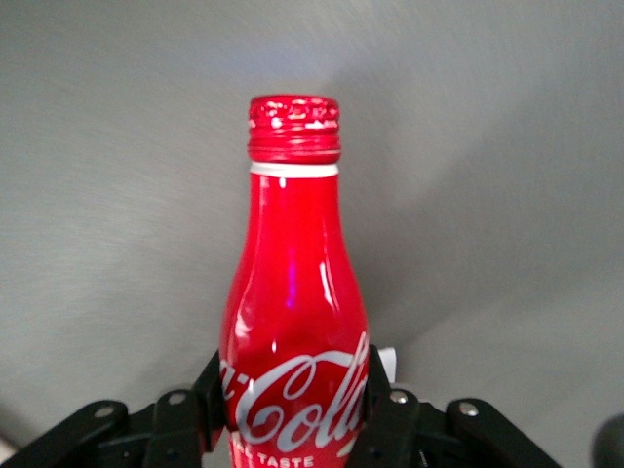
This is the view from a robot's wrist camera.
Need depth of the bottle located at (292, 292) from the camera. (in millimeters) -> 107 millimeters
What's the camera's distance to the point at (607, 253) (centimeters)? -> 16.8 centimeters
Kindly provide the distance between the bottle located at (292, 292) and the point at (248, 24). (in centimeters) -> 10.3 centimeters
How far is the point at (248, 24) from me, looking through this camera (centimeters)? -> 14.1 centimeters
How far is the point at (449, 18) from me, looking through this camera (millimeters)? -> 142 millimeters
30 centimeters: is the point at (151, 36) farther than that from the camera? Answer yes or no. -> no
